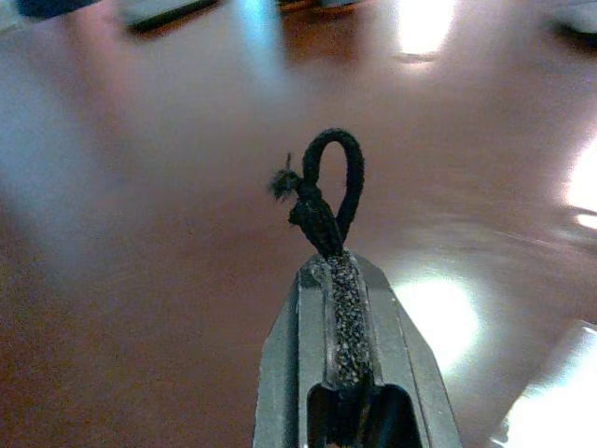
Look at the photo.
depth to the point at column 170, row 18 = 51.5 centimeters.
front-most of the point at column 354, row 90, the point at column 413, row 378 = The point at column 413, row 378.
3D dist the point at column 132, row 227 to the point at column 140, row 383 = 10.0 centimeters.
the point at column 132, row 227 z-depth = 22.7 centimeters.
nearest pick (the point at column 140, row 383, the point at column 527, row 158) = The point at column 140, row 383.
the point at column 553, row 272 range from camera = 17.1 centimeters.
